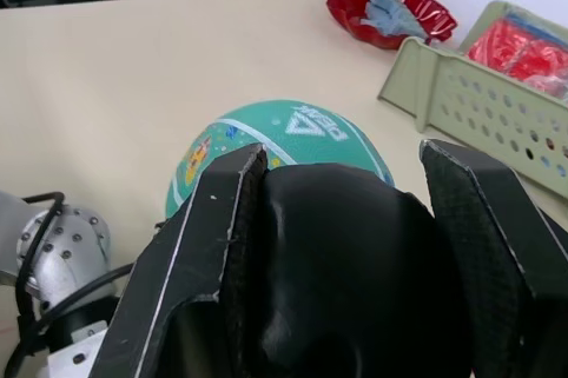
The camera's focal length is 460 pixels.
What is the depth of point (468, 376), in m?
0.071
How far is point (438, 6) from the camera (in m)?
0.841
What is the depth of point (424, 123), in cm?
58.7
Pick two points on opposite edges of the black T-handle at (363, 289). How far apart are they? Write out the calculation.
True span ≈ 3.4 cm
Endpoints: (253, 289), (461, 289)
Apparent span = 461 - 253 = 208 px
